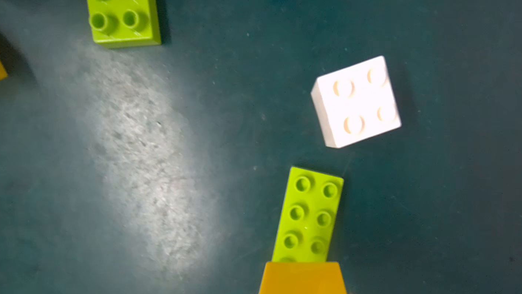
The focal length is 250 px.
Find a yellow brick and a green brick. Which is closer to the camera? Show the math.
Yellow brick: pixel (302, 287), depth ≈ 9.2 cm
Green brick: pixel (310, 213), depth ≈ 14.7 cm
Compare the depths: 9.2 < 14.7
Closer to the camera: yellow brick
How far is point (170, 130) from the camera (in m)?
0.15
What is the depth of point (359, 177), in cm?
16.1
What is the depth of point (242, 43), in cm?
15.1
